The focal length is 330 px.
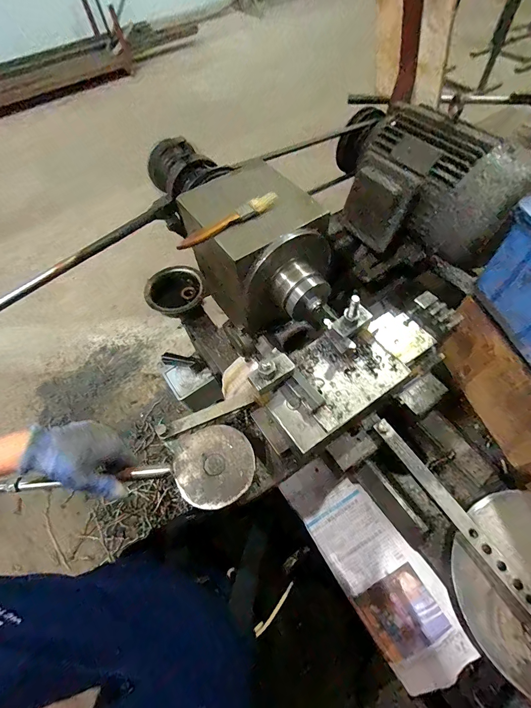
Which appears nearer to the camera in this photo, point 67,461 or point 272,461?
point 67,461

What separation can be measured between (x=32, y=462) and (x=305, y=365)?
331 millimetres

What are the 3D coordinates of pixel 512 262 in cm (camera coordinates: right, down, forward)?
(32.4, -12.0, 42.8)

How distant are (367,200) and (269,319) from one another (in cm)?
26.7

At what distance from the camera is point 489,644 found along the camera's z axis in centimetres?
32.5

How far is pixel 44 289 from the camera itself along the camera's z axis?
1689mm

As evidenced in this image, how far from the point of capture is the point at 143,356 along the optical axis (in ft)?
5.11

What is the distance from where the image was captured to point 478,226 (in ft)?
1.68

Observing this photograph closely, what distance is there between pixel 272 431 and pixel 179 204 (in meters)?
0.37

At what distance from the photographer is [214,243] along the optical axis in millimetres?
554

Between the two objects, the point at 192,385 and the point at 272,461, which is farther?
the point at 192,385

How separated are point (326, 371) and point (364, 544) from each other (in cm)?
26.3

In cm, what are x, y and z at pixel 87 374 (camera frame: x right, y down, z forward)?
(-86.1, 10.1, 157.5)

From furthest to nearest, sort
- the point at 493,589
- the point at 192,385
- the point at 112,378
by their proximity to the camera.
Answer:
1. the point at 112,378
2. the point at 192,385
3. the point at 493,589

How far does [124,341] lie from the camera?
1.65 metres

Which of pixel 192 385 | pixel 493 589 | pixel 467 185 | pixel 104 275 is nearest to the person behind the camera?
pixel 493 589

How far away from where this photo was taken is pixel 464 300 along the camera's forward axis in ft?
1.73

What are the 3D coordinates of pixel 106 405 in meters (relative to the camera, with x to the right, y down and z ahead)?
(-0.749, 0.241, 1.530)

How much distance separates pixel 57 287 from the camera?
1731 millimetres

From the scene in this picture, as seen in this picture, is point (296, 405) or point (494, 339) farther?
point (494, 339)

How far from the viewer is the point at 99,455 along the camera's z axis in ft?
1.26

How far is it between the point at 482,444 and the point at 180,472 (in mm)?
506

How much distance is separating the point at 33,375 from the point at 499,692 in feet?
6.05
